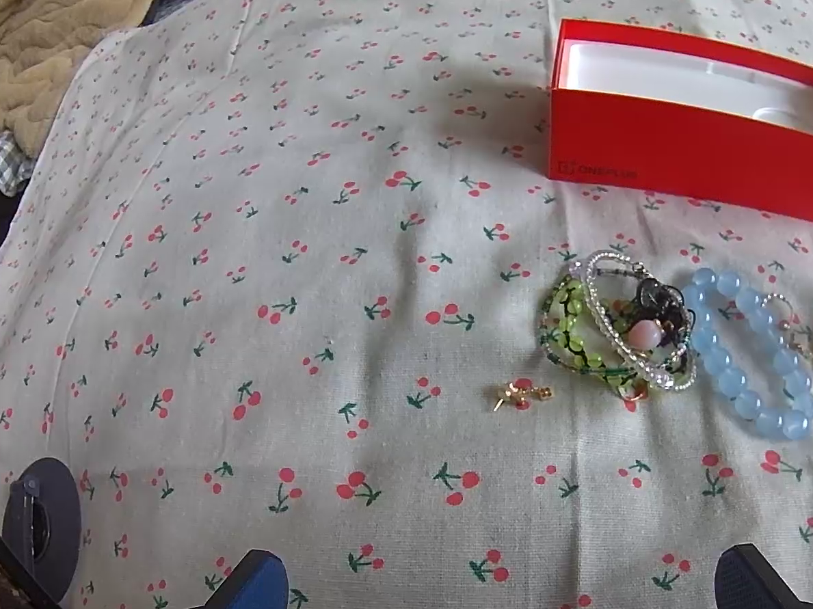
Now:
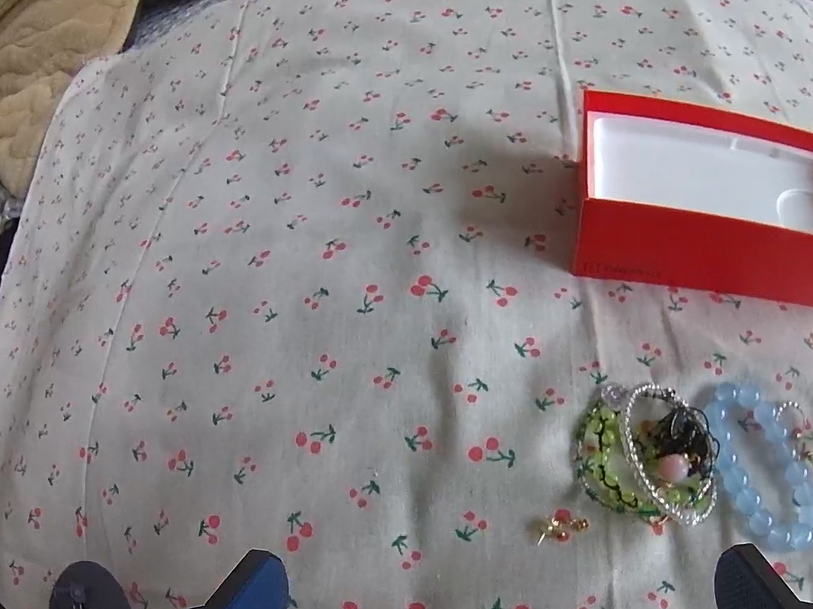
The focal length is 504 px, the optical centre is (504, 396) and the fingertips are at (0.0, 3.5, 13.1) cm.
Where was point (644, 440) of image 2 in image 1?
[615, 316]
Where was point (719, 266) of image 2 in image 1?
[694, 166]
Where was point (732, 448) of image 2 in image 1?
[712, 329]
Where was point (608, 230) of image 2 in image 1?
[577, 120]
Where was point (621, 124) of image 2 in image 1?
[597, 49]
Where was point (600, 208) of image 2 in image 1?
[568, 97]
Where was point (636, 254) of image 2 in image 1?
[609, 153]
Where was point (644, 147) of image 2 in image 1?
[619, 67]
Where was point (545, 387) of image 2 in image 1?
[511, 262]
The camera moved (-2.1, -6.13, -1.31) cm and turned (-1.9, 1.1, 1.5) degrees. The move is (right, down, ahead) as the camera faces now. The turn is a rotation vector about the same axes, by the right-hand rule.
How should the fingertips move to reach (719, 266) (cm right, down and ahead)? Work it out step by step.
Same point in image 1: (694, 166)
Lens distortion: too large to triangulate
Depth by eye ≈ 23.2 cm
Right of the camera ≈ 10.9 cm
Down from the camera ≈ -6.6 cm
From the fingertips = (right, down, depth) - fingertips = (10.9, -6.6, 23.2) - (0.0, 3.5, 13.1) = (10.9, -10.1, 10.1) cm
Between the fingers? no
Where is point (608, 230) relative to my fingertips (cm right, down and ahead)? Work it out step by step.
Same point in image 1: (577, 120)
Lens distortion: too large to triangulate
Depth by eye ≈ 22.2 cm
Right of the camera ≈ 4.8 cm
Down from the camera ≈ -7.7 cm
From the fingertips = (right, down, depth) - fingertips = (4.8, -7.7, 22.2) - (0.0, 3.5, 13.1) = (4.8, -11.2, 9.1) cm
Between the fingers? no
